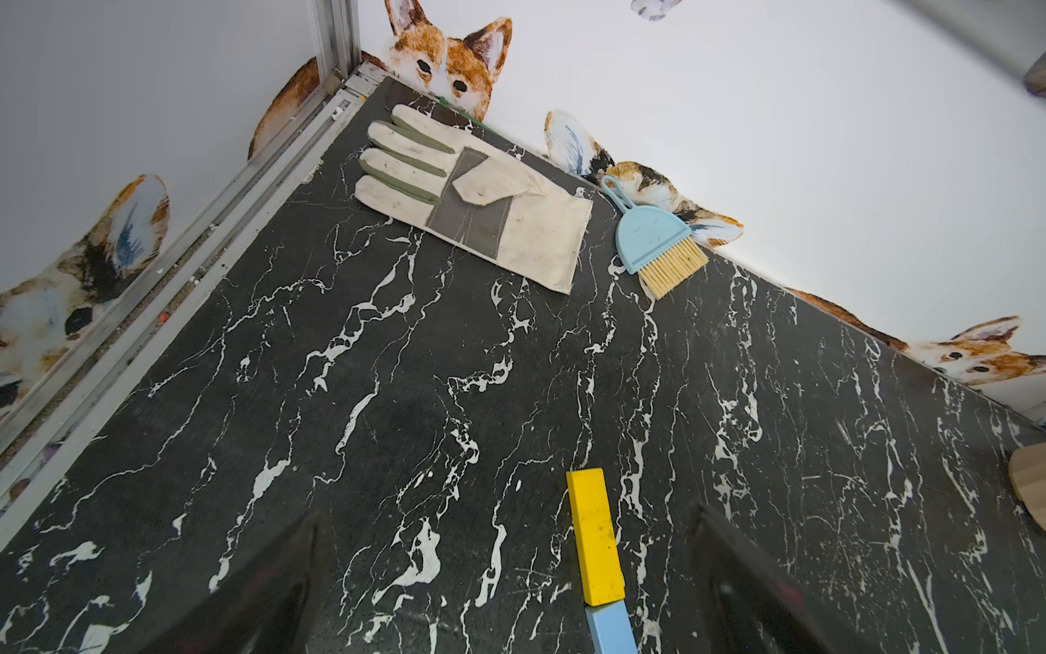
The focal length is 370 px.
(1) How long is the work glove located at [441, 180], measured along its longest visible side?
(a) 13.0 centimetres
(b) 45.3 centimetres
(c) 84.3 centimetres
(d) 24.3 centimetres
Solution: d
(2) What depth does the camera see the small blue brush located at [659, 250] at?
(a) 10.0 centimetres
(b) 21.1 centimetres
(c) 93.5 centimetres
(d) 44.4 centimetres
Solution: d
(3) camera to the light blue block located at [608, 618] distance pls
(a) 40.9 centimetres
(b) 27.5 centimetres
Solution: b
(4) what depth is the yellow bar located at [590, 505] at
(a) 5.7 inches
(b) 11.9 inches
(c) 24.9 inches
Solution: b
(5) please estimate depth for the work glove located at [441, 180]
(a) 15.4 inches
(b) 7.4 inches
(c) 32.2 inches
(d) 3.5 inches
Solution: a
